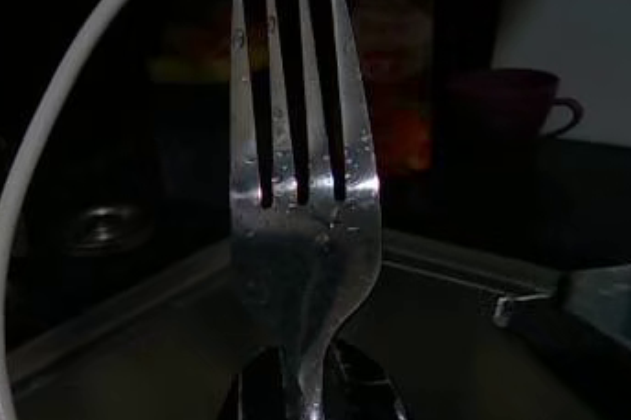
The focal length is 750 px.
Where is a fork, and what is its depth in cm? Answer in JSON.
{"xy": [305, 259], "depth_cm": 10.5}
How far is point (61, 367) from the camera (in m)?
0.47
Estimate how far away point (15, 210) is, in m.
0.36
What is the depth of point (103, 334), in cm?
49.1
